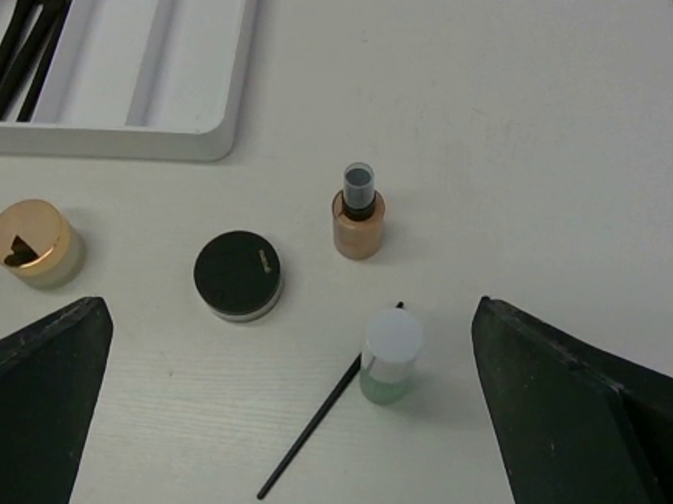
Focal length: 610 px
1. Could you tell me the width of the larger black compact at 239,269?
2.4 inches
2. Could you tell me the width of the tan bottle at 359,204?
1.4 inches
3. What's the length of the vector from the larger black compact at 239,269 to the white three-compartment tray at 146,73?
8.4 inches
